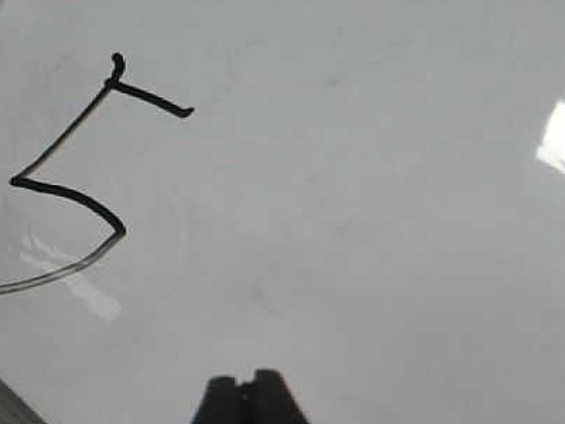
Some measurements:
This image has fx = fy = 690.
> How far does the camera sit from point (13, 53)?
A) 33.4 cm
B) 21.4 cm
A)
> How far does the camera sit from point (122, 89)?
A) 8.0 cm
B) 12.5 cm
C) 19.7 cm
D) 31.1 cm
D)
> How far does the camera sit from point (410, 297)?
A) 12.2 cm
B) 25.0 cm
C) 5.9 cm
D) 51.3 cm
B)
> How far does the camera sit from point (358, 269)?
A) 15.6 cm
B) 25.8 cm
B)
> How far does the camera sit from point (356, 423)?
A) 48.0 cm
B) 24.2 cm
B)
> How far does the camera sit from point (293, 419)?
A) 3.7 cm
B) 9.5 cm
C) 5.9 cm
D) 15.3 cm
B)
